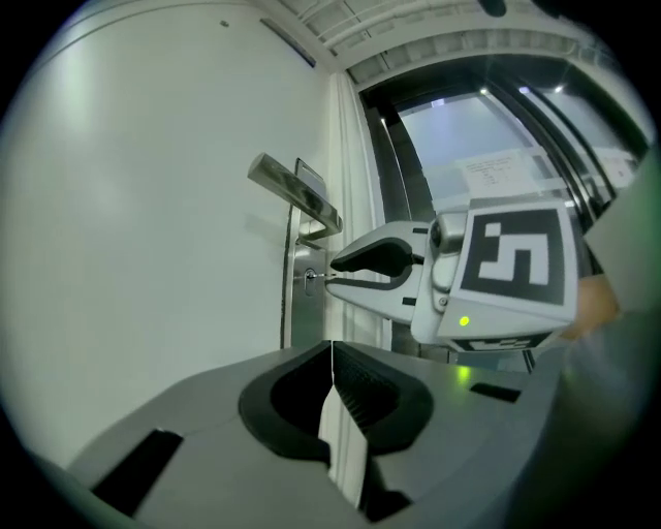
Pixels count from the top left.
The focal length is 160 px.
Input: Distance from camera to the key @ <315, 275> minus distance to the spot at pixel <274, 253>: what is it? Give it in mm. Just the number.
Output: 36
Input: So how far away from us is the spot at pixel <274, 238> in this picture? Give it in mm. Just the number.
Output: 185
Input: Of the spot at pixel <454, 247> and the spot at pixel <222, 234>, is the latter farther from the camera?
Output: Yes.
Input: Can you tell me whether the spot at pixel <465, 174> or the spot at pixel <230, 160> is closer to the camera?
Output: spot at pixel <230, 160>
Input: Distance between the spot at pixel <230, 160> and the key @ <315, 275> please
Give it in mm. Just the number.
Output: 181
